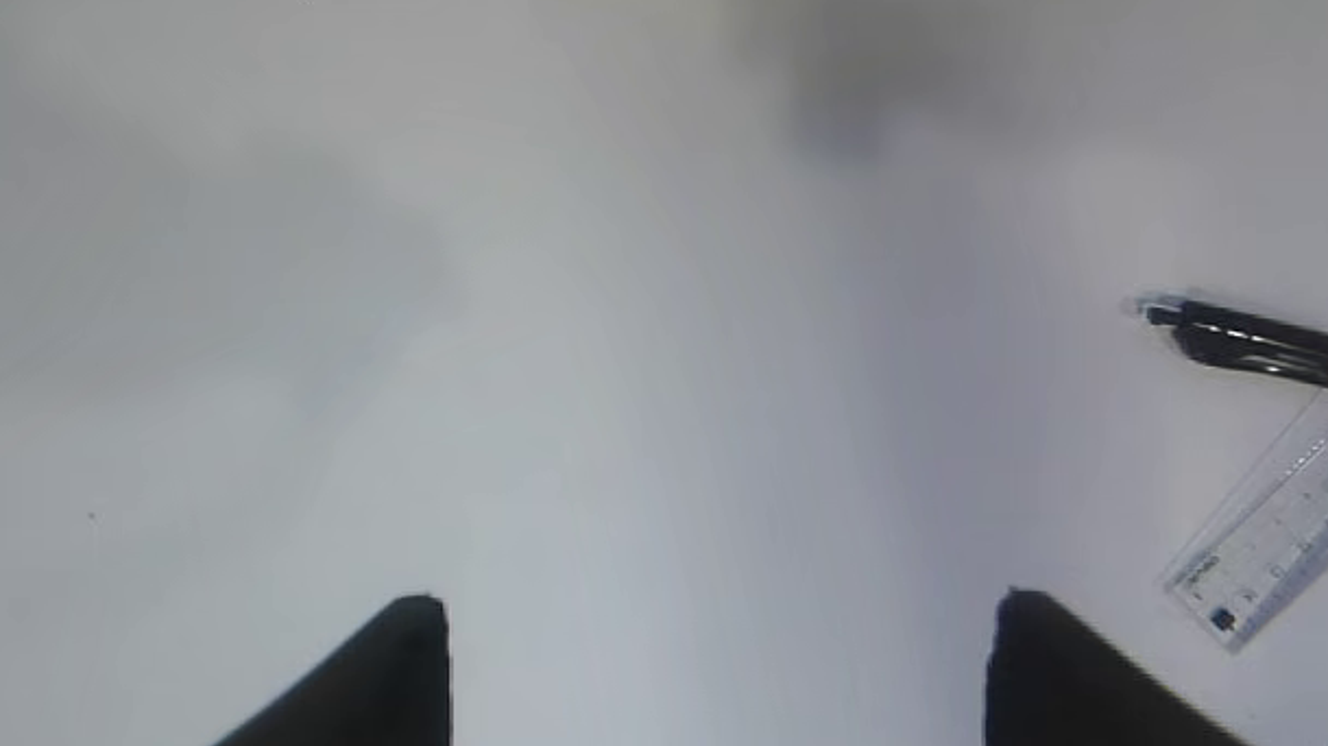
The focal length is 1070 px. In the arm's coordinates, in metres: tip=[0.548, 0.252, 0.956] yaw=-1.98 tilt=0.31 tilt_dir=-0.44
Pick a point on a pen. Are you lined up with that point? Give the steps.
Pen: pixel (1217, 337)
Spot straight below the gripper: (704, 463)
Error right in the image ~ 0.140 m
Error up in the image ~ 0.036 m
Image right, in the arm's axes = (cos(yaw), sin(yaw)) = (cos(-1.98), sin(-1.98)) = (-0.398, -0.917)
Image up, in the arm's axes = (-sin(yaw), cos(yaw)) = (0.917, -0.398)
Move = error right * image right + error up * image up = 0.140 * (-0.398, -0.917) + 0.036 * (0.917, -0.398) = (-0.023, -0.143) m
New position = tip + move = (0.548, 0.252) + (-0.023, -0.143) = (0.525, 0.109) m
Distance to move = sqrt((-0.023)**2 + (-0.143)**2) = 0.145 m
Lined up (within 0.02 m)? 0.145 >= 0.02, so no
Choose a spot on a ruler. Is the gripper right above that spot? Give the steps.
Ruler: pixel (1272, 544)
Spot straight below the gripper: (704, 463)
Error right in the image ~ 0.160 m
Error up in the image ~ -0.022 m
Image right, in the arm's axes = (cos(yaw), sin(yaw)) = (cos(-1.98), sin(-1.98)) = (-0.398, -0.917)
Image up, in the arm's axes = (-sin(yaw), cos(yaw)) = (0.917, -0.398)
Move = error right * image right + error up * image up = 0.160 * (-0.398, -0.917) + (-0.022) * (0.917, -0.398) = (-0.084, -0.138) m
New position = tip + move = (0.548, 0.252) + (-0.084, -0.138) = (0.464, 0.114) m
Distance to move = sqrt((-0.084)**2 + (-0.138)**2) = 0.162 m
Lined up (within 0.02 m)? 0.162 >= 0.02, so no
